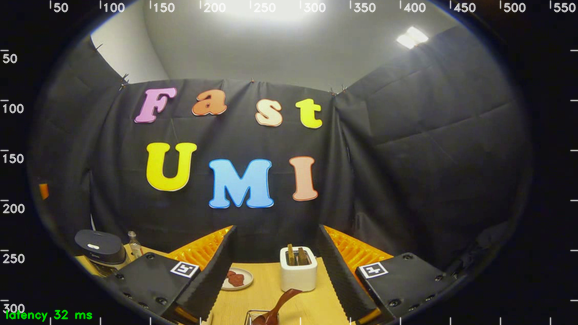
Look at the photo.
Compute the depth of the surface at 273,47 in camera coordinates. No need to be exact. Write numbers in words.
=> one thousand eight hundred forty-nine millimetres
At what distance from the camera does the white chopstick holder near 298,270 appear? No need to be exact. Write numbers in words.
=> four hundred eighteen millimetres
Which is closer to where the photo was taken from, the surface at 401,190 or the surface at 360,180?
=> the surface at 401,190
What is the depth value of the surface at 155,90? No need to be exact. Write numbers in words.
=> eight hundred thirty millimetres
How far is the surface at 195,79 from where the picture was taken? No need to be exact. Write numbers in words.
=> nine hundred ninety-eight millimetres
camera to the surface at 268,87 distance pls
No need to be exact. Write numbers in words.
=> one thousand two hundred seven millimetres
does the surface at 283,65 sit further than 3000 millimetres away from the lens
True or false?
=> false
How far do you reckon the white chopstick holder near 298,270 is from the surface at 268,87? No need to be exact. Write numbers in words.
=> one thousand three hundred fifty-six millimetres
